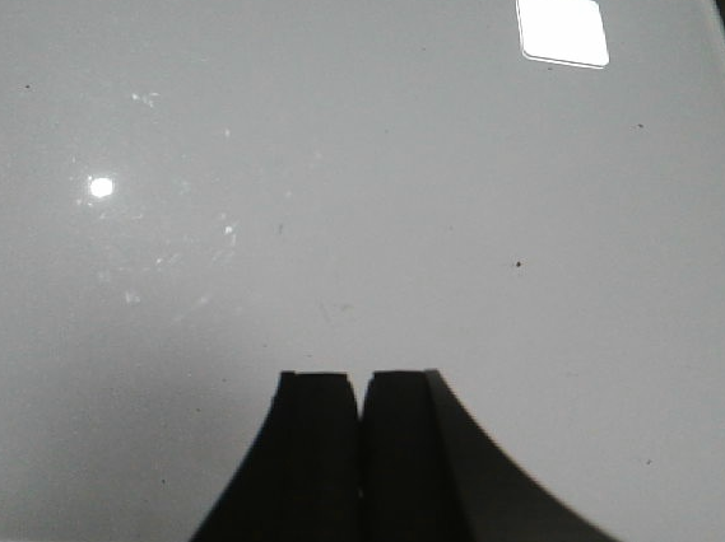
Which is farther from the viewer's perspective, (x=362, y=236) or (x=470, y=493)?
(x=362, y=236)

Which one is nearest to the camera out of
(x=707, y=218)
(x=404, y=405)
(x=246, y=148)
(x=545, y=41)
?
(x=404, y=405)

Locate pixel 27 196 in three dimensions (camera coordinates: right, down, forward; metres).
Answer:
(-0.193, -0.043, 0.360)

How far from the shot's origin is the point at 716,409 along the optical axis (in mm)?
381

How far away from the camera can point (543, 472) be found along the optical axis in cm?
34.7

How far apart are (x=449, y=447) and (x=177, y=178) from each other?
12.94 inches

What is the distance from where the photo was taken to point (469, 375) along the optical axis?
362 mm

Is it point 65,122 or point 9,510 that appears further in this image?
point 65,122

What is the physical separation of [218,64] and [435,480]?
392 millimetres

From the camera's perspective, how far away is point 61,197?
0.364 m

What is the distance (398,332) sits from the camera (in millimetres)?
365

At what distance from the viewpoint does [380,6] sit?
0.474 meters

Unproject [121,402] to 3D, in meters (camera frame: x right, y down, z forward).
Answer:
(-0.123, 0.067, 0.323)

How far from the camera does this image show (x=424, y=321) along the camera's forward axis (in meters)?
0.371

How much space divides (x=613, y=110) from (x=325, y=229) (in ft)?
0.803

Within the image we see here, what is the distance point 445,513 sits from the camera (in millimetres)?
83

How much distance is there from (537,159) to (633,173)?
71 mm

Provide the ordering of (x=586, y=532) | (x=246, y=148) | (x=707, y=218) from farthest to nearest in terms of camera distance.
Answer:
1. (x=707, y=218)
2. (x=246, y=148)
3. (x=586, y=532)

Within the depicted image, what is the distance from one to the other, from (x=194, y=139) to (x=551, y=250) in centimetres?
23.9

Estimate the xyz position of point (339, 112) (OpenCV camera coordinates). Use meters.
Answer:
(-0.016, -0.108, 0.425)

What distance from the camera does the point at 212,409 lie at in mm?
329

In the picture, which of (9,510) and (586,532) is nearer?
(586,532)

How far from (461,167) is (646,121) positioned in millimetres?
157
